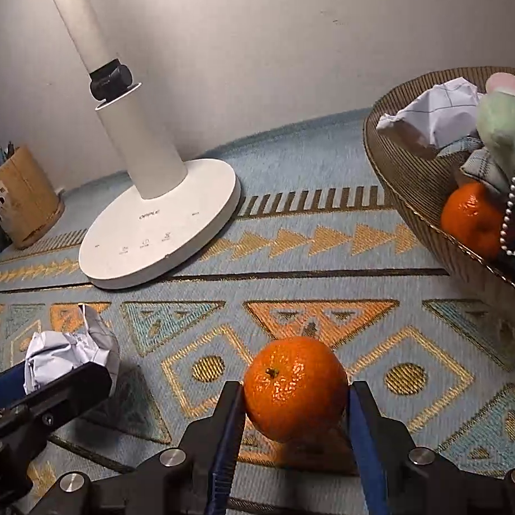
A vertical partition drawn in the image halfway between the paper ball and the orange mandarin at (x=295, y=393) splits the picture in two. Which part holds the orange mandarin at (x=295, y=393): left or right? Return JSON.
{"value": "right"}
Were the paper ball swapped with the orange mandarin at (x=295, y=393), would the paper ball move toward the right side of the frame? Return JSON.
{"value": "yes"}
